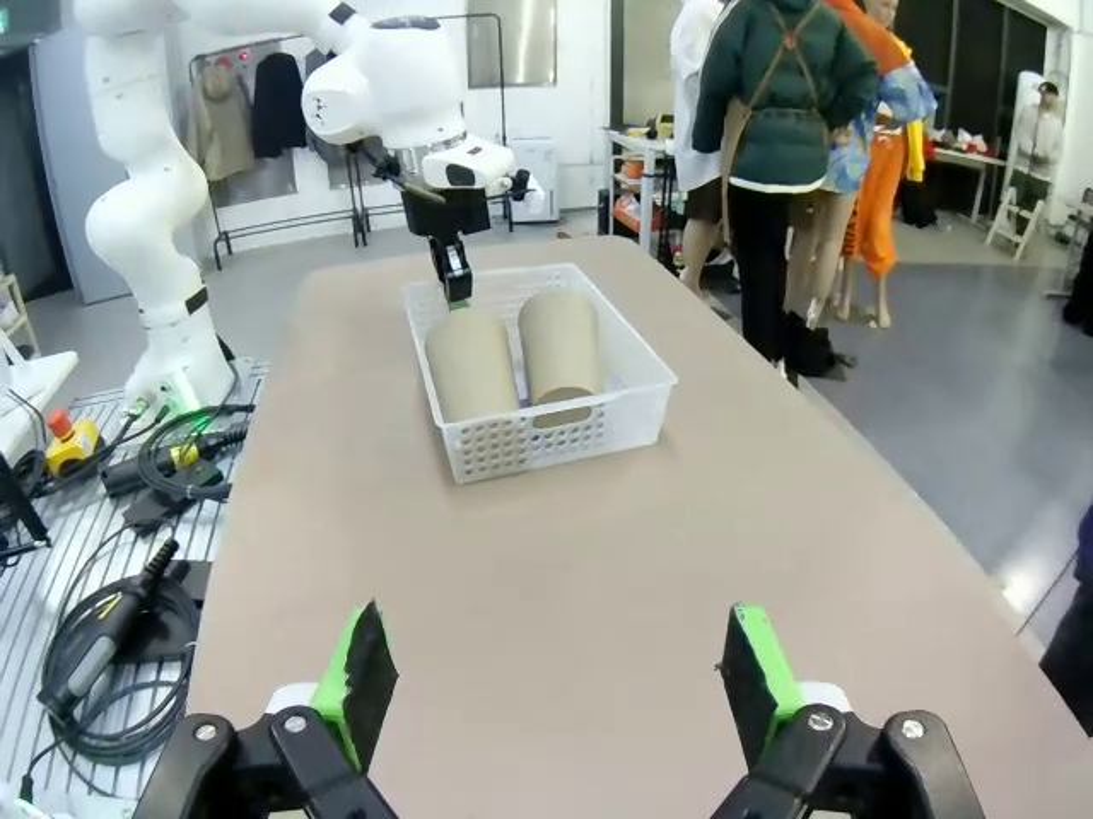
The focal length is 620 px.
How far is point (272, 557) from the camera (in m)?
0.463
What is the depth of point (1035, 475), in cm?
178.5
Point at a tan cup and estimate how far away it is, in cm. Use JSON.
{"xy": [468, 354], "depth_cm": 55.7}
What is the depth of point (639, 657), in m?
0.388
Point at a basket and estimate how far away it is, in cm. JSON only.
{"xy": [620, 418], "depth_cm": 53.5}
